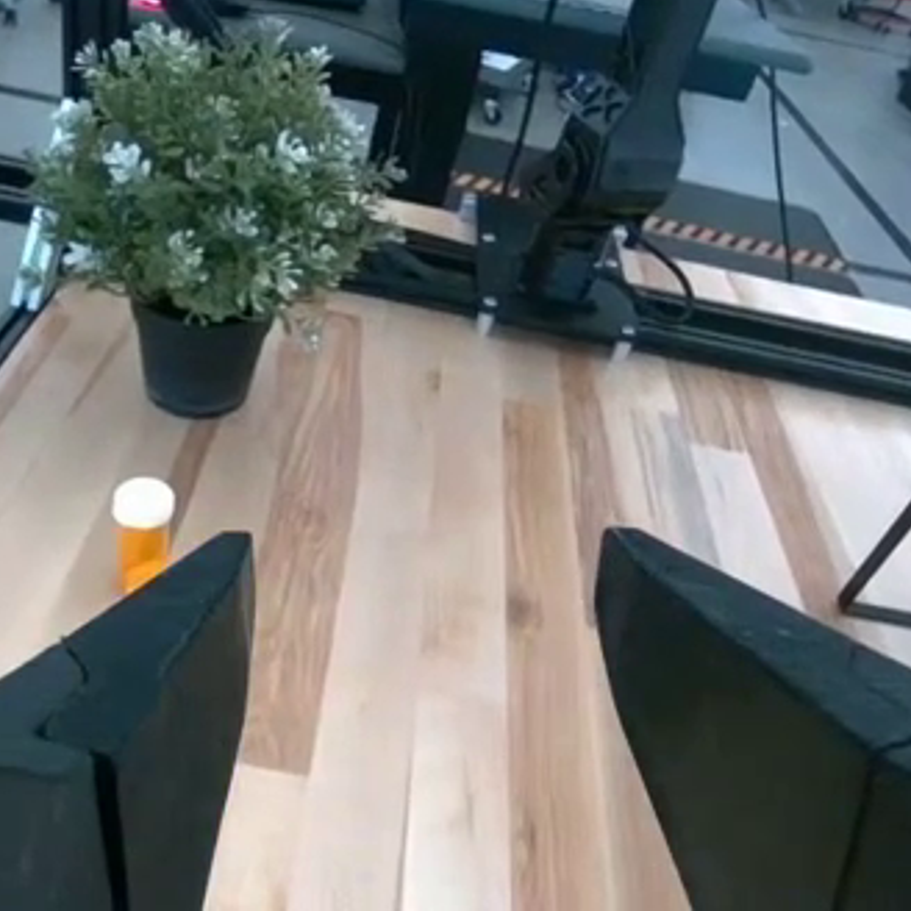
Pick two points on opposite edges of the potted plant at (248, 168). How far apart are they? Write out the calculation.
Actual size ≈ 16.2 cm
Edge pixels: (84, 281), (338, 107)
Apparent size = √((338 − 84)² + (281 − 107)²) = 308 px
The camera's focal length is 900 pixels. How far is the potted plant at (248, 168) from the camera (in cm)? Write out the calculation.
Distance = focal length × actual size / apparent size = 900 × 16.2 / 308 = 47.3 cm
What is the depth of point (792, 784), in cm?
6.7
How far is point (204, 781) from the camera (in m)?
0.082
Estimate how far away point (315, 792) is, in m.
0.377
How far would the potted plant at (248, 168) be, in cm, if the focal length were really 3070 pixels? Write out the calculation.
Distance = focal length × actual size / apparent size = 3070 × 16.2 / 308 = 161.5 cm
